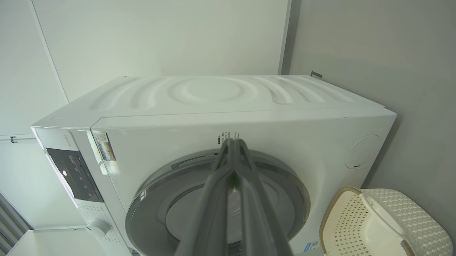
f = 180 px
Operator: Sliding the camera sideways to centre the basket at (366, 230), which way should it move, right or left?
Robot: Right
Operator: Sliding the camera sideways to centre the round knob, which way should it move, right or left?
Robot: Left
